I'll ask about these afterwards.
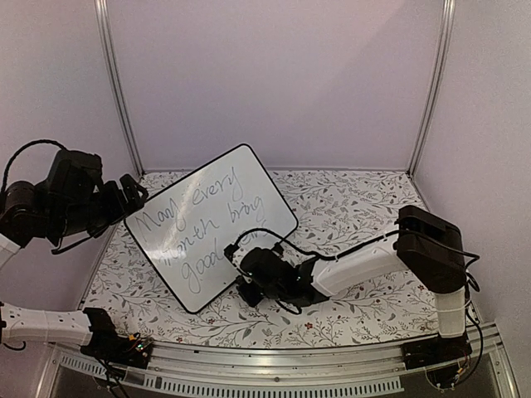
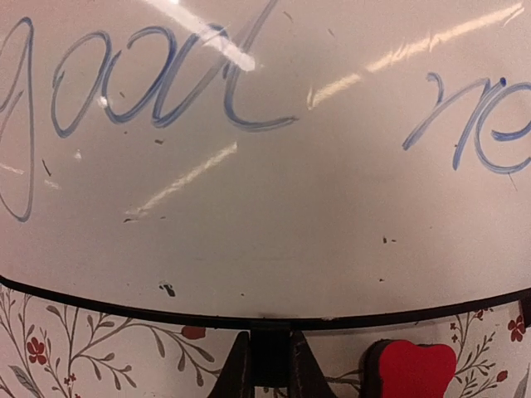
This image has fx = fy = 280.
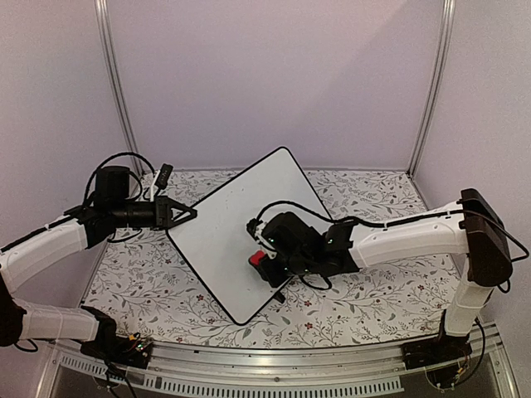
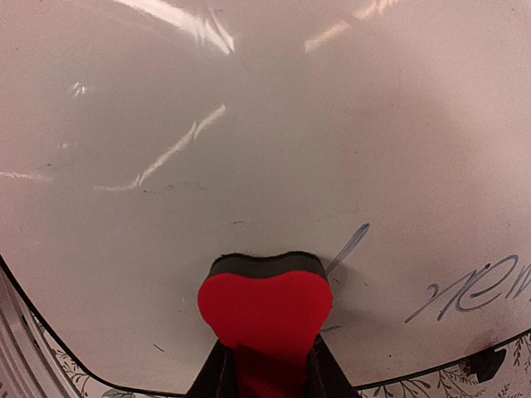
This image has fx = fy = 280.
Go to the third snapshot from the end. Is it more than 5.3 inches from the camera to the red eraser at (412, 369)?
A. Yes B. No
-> B. No
